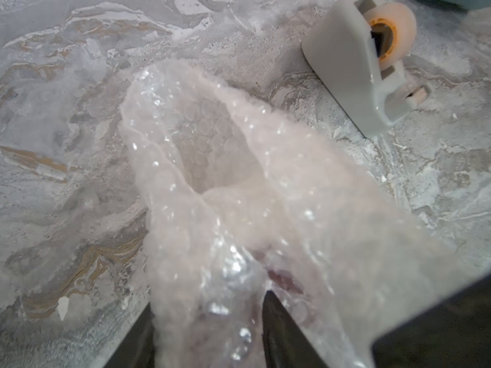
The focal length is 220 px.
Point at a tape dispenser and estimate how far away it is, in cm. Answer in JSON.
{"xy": [352, 67], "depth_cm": 19.2}
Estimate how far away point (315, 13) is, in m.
0.24
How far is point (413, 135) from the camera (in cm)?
23.3
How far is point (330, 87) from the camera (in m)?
0.22
